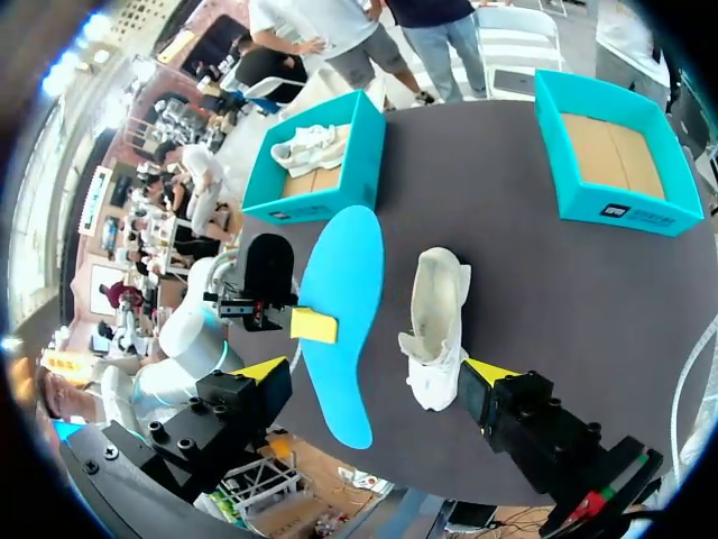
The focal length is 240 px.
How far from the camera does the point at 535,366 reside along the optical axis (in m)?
0.337

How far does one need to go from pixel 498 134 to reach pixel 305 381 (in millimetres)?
784

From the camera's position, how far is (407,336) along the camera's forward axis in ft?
1.076

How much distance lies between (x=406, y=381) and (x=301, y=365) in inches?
11.77

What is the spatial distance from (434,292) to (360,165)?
0.997 feet

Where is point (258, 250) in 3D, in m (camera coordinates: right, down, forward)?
(-0.130, -0.028, 0.239)

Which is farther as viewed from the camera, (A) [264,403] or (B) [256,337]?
(B) [256,337]

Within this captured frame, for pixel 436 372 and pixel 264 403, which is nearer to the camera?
pixel 264 403

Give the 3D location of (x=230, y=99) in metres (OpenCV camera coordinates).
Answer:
(-2.617, -3.194, 2.749)

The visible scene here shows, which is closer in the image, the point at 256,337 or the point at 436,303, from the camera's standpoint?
the point at 436,303

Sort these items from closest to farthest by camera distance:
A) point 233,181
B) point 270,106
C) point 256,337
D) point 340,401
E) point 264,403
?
point 264,403 → point 340,401 → point 256,337 → point 270,106 → point 233,181

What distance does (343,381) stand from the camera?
195 mm

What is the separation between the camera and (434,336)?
0.408 metres

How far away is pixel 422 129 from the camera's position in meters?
0.508

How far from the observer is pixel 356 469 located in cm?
89.8

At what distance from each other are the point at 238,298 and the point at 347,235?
0.438 feet

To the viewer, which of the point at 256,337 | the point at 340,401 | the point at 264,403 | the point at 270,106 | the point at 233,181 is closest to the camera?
the point at 264,403

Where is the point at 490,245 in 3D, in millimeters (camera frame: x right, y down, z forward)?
(220, -59, 411)

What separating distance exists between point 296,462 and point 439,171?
2.275m

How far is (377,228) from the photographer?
0.631ft

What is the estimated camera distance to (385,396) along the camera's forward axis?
0.467 meters

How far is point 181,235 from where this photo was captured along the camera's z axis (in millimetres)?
1846

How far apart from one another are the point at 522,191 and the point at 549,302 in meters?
0.224
